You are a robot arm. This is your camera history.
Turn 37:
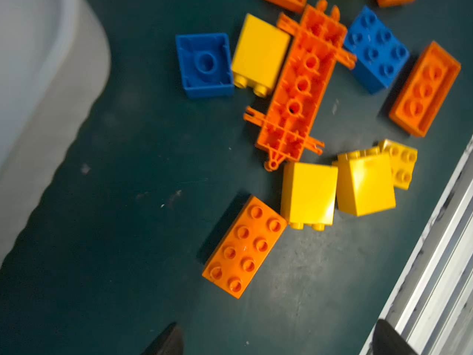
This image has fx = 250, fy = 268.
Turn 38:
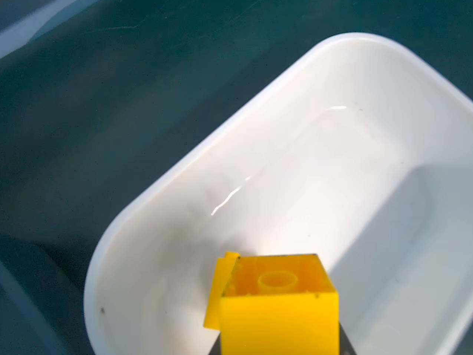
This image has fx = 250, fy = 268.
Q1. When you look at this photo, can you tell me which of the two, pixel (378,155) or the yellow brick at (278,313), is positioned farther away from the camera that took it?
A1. That would be pixel (378,155).

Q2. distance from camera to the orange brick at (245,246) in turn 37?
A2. 17.8 centimetres from the camera.

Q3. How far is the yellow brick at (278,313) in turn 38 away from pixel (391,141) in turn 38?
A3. The distance is about 19.0 centimetres.

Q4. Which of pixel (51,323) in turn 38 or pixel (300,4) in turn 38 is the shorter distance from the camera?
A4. Pixel (51,323) in turn 38 is nearer the lens.

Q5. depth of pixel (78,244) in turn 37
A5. 19.3 centimetres, roughly.

